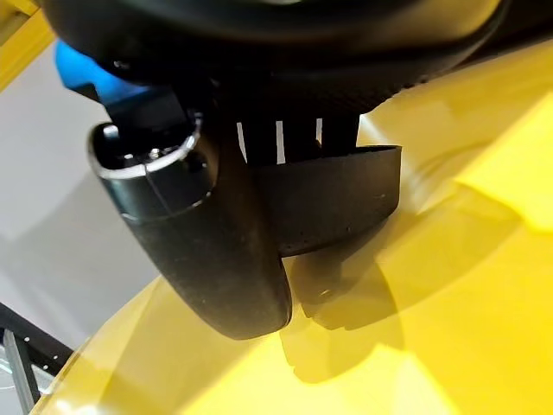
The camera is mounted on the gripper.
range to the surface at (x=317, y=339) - 10.3 cm
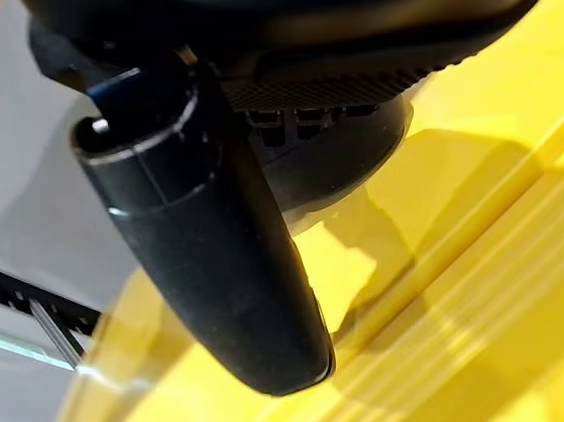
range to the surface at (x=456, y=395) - 10.7 cm
